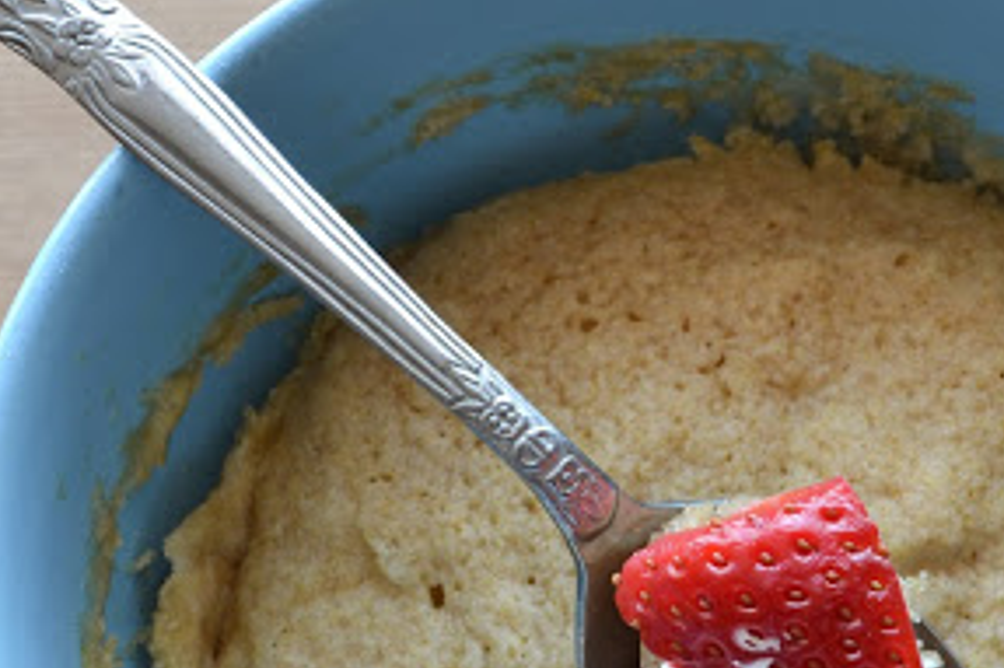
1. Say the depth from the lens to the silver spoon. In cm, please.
~22.8 centimeters
